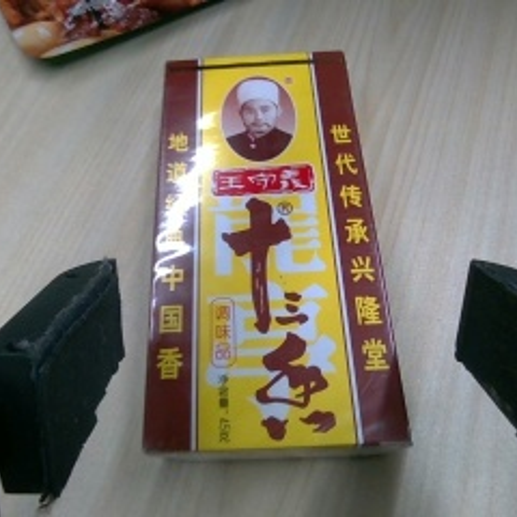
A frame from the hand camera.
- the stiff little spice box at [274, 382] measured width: 56 millimeters.
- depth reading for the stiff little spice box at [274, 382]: 105 millimeters.
